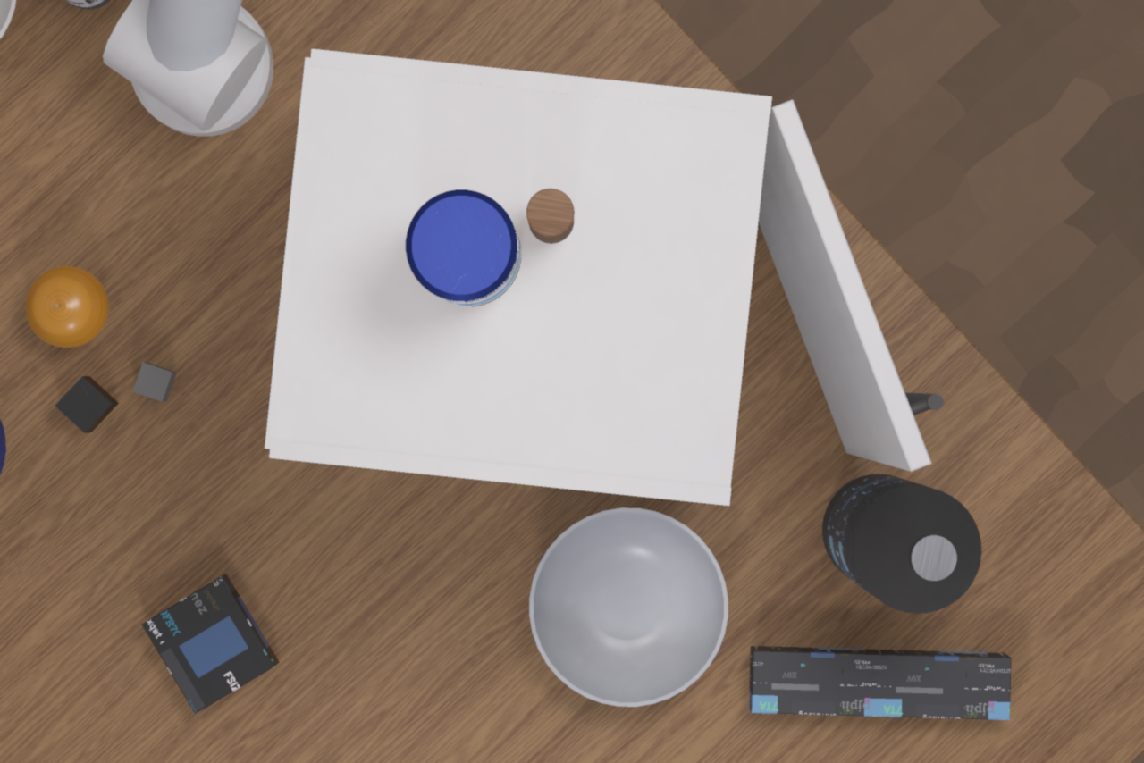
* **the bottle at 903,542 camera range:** 6 feet
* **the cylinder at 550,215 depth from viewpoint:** 5 feet
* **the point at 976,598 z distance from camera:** 7 feet
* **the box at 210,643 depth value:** 7 feet
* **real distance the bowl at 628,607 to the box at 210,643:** 1 foot
